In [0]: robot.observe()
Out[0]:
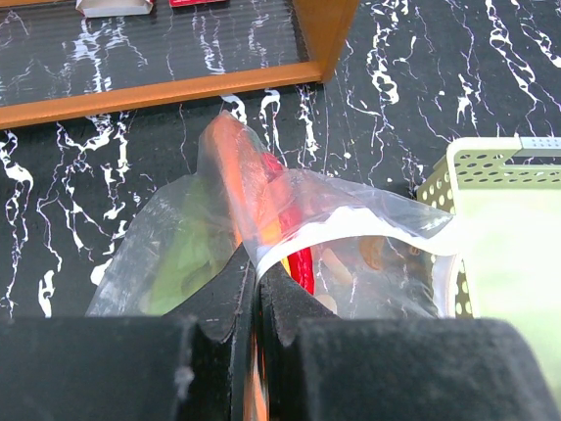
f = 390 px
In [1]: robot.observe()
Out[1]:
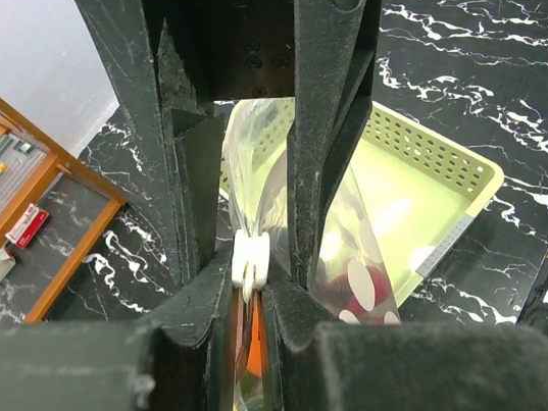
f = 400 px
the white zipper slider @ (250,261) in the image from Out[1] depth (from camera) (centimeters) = 12
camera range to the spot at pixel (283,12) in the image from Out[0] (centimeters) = 44
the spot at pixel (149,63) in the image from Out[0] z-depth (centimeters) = 40
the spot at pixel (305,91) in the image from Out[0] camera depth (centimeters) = 41
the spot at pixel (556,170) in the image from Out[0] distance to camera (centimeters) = 36
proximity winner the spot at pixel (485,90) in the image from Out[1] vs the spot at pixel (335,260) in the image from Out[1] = spot at pixel (335,260) in the image from Out[1]
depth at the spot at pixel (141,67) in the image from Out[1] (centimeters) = 10
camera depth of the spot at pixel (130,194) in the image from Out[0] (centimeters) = 36
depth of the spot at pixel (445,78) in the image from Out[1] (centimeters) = 58
